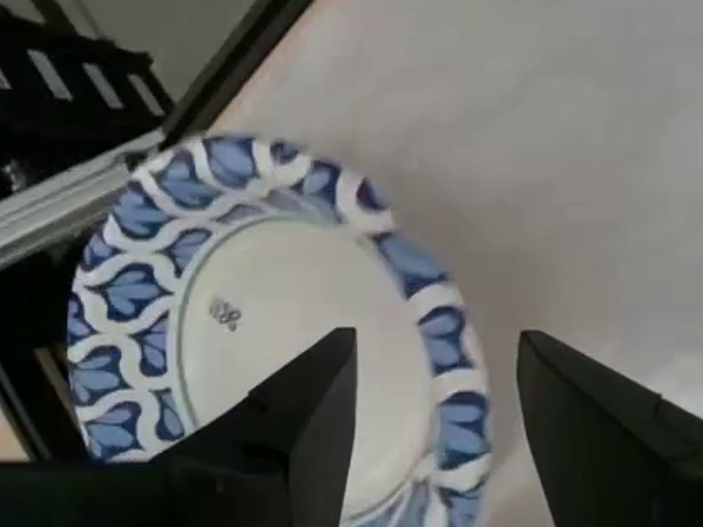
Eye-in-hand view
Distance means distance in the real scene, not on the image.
A straight line from the point at [621, 59] to the point at [530, 41] would be 30 mm long.
Looking through the camera, the point at [621, 59] is about 170 mm away.
The point at [621, 228] lies at roughly 174 mm from the camera.
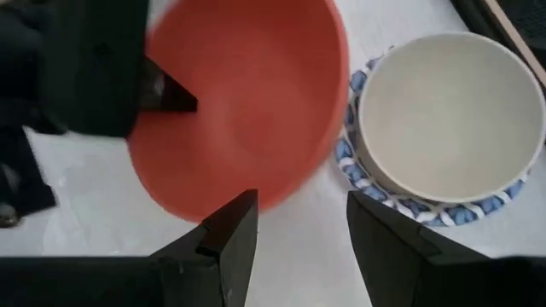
A straight line from the point at [70, 212] to the point at [308, 251] would be 331 mm long.
Looking through the camera, the point at [351, 120] is about 283 mm away.
The point at [308, 251] lies at roughly 329 mm from the camera.
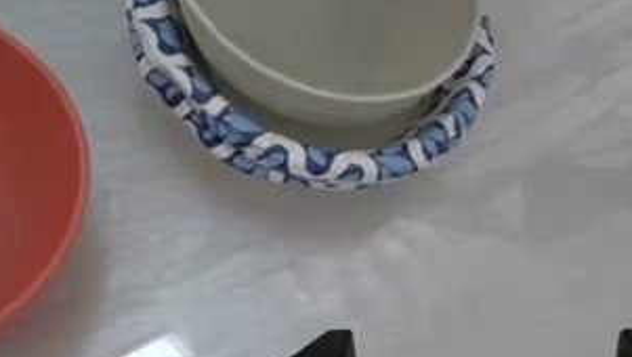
A straight line from the point at [295, 76] to the point at [393, 263] would be 114 mm long.
Looking through the camera, the point at [393, 263] is about 365 mm away.
The point at [483, 309] lies at roughly 364 mm from the camera.
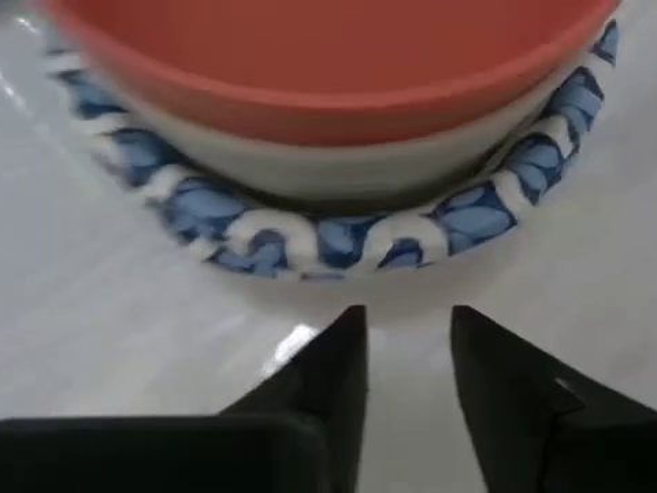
A straight line from the point at [349, 312] to the point at [576, 256] would be 117 mm long.
Looking through the camera, the point at [404, 275] is about 170 mm away.
The point at [576, 256] lies at roughly 169 mm from the camera.
